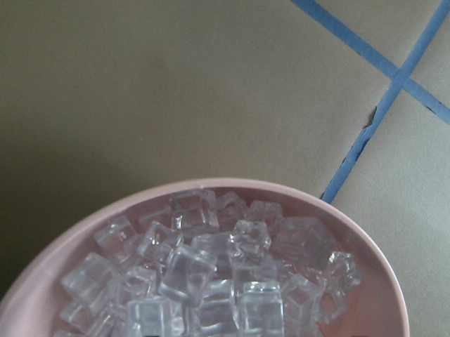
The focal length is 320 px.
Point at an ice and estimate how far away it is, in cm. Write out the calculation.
Position in the image: (191, 267)
Endpoints: (177, 300), (197, 250)
Apparent size = sqrt((197 - 177)^2 + (300 - 250)^2) = 54 px
Real size ≈ 2.9 cm
Distance from the camera = focal length * real size / apparent size = 320 * 2.9 / 54 = 17.2 cm
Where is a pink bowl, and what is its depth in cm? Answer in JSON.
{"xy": [31, 305], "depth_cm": 15.8}
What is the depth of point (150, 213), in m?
0.189
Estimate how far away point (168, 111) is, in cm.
22.3
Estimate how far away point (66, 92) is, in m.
0.209
